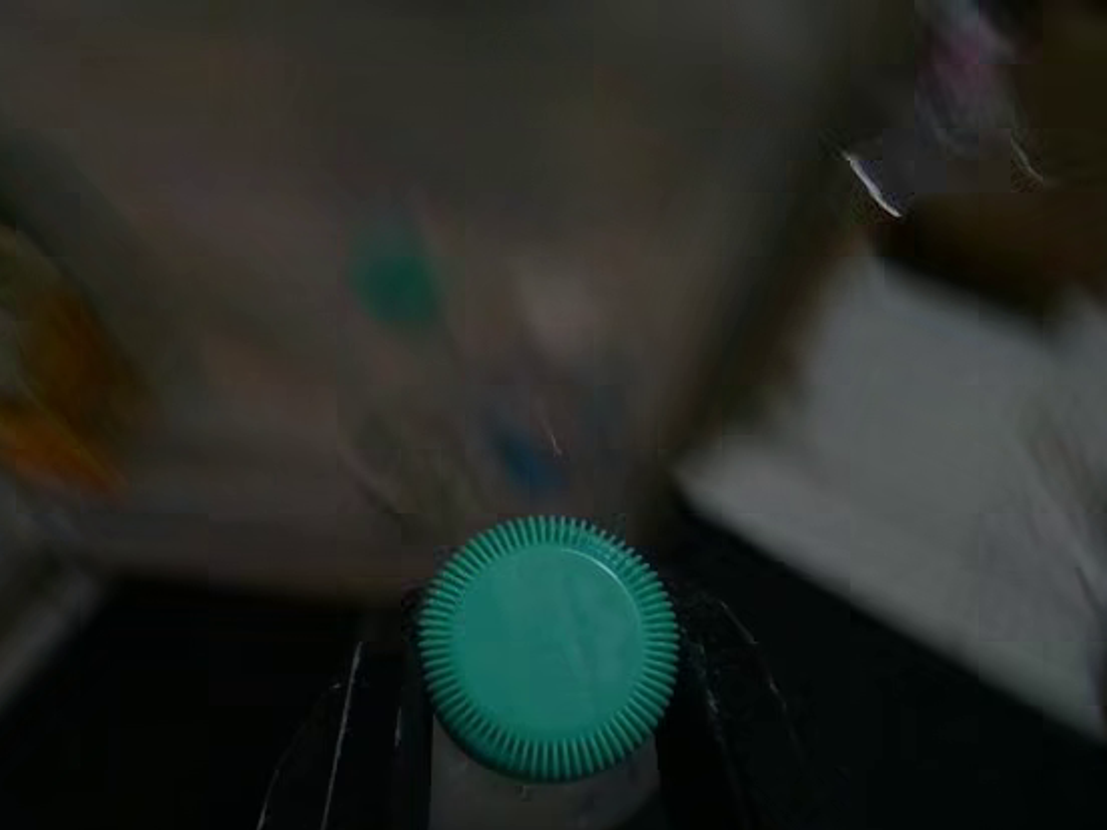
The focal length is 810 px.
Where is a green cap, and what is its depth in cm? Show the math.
Pixel: (550, 644)
Edge pixels: (547, 518), (547, 780)
Span in pixels = 780 - 518 = 262 px
Physical span ≈ 3.0 cm
Depth = focal length · physical span / span in pixels = 810 · 3.0 / 262 = 9.3 cm
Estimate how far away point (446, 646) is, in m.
0.09
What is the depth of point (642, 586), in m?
0.09
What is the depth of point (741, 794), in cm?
7.1
